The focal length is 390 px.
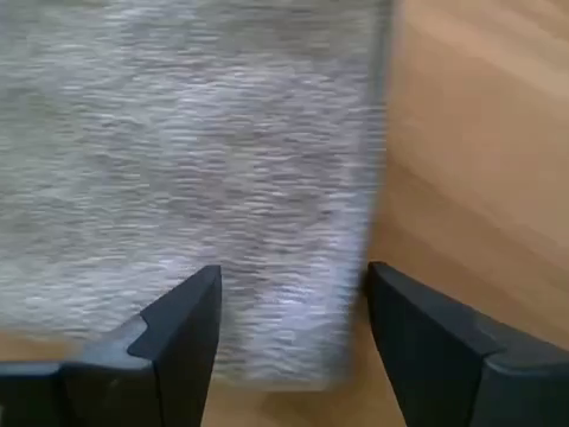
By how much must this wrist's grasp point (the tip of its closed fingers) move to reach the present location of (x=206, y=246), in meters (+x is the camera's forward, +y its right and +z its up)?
(0.000, -0.025, 0.010)

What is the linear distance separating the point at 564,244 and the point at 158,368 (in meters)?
0.109

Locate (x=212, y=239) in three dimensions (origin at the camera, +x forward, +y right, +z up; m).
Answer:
(0.110, -0.021, -0.007)

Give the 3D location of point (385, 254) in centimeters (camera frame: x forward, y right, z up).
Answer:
(11.6, 3.0, -1.2)

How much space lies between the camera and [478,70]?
0.375ft

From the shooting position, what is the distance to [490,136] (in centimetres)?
11.3

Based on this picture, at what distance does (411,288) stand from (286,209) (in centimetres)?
3.9

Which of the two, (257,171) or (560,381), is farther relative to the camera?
(257,171)

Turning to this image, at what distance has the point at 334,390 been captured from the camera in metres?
0.114

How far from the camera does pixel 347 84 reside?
110 mm

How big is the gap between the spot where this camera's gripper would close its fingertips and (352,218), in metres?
0.024

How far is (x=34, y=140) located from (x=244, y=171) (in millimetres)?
70

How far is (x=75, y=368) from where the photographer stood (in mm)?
36

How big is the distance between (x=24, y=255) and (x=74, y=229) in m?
0.018

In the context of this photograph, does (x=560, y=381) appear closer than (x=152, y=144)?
Yes

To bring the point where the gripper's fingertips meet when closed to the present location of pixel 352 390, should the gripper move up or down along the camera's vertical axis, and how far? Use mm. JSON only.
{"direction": "down", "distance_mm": 33}

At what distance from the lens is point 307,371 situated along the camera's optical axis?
0.335ft

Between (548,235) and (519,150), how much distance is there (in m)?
0.025

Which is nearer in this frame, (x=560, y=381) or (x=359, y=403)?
(x=560, y=381)

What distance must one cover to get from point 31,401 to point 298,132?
3.57 inches

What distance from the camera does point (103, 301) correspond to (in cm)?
10.9

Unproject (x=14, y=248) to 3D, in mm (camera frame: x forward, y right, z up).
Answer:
(115, -85, -11)

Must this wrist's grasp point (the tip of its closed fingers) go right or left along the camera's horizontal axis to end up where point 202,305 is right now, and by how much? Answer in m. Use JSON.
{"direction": "left", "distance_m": 0.020}

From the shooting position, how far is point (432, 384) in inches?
2.94

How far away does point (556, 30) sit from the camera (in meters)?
0.111
